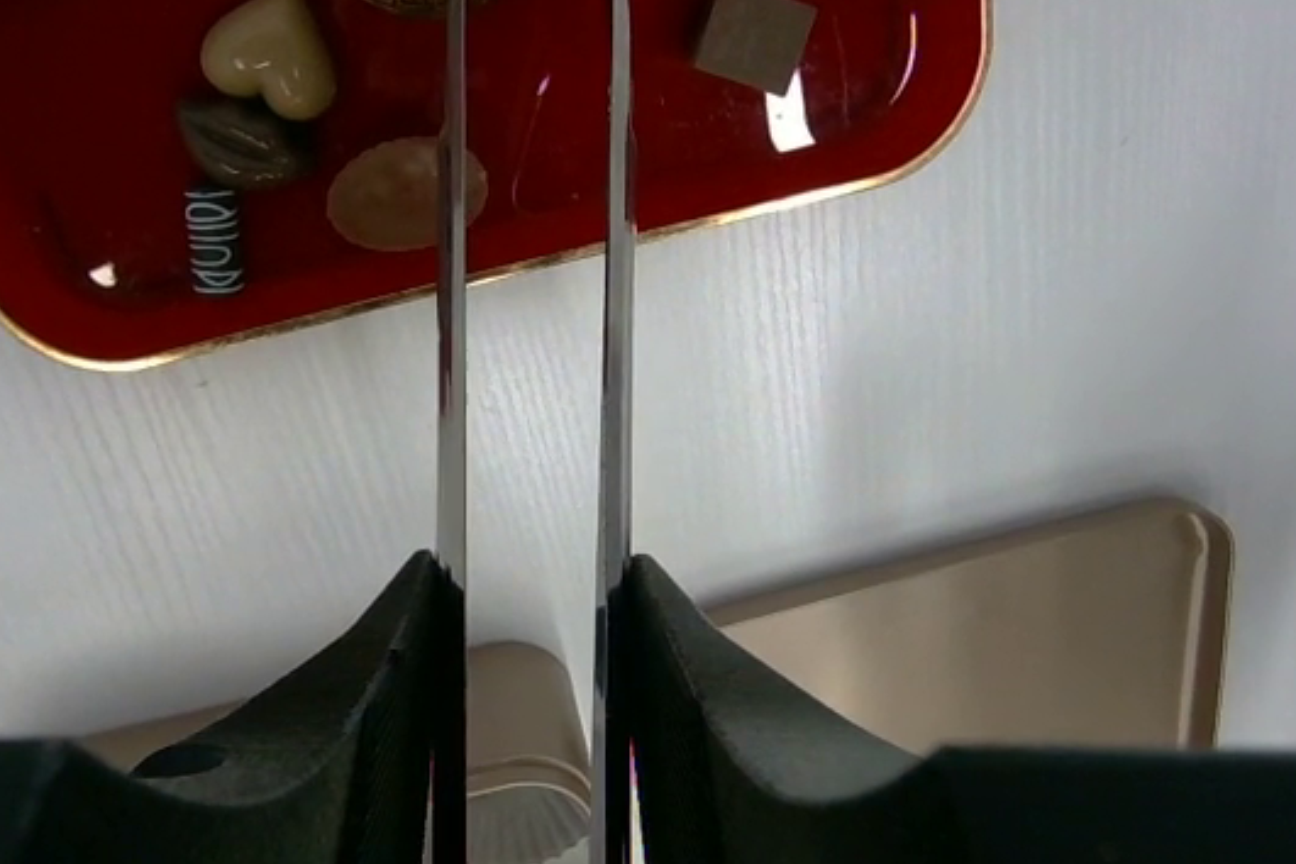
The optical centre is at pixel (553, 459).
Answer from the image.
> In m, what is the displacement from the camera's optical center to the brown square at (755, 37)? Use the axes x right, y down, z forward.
(0.045, -0.094, 0.213)
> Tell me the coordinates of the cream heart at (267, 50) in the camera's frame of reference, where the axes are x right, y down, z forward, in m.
(-0.063, -0.090, 0.209)
